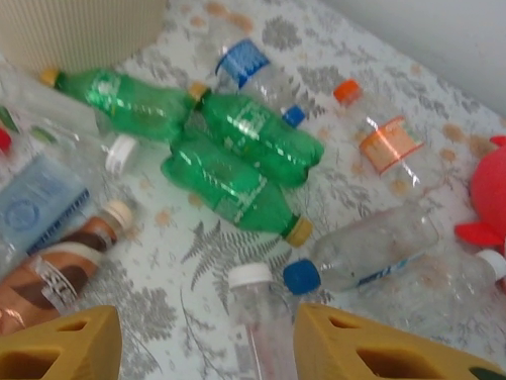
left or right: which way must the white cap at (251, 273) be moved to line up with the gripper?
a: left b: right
a

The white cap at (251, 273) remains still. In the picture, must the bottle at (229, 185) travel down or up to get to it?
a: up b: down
b

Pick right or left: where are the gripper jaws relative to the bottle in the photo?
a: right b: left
b

